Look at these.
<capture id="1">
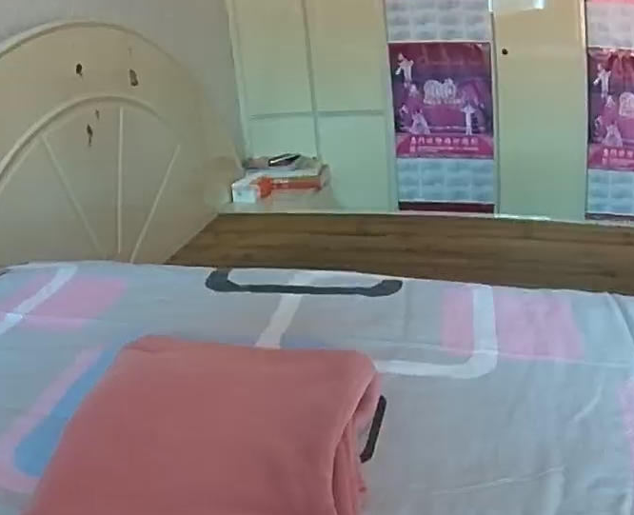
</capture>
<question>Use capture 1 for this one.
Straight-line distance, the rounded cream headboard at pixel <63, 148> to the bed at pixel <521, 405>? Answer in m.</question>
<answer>Roughly 1.29 metres.</answer>
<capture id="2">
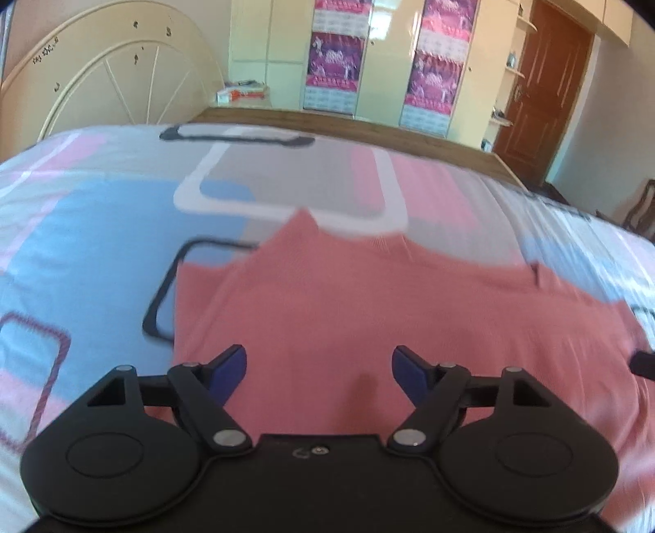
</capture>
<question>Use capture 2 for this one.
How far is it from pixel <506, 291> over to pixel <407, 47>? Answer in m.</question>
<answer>Roughly 2.25 metres.</answer>
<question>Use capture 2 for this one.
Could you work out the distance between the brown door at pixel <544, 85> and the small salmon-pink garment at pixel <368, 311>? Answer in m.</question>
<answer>Roughly 3.38 metres.</answer>
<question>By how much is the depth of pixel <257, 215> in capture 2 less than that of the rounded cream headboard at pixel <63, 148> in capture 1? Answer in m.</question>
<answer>1.29 metres.</answer>
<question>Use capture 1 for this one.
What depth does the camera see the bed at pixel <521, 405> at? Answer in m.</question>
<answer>Roughly 0.62 metres.</answer>
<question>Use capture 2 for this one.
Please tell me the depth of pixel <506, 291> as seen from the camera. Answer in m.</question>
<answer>Roughly 0.24 metres.</answer>
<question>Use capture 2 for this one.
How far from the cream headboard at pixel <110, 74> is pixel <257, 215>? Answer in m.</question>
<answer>Roughly 1.09 metres.</answer>
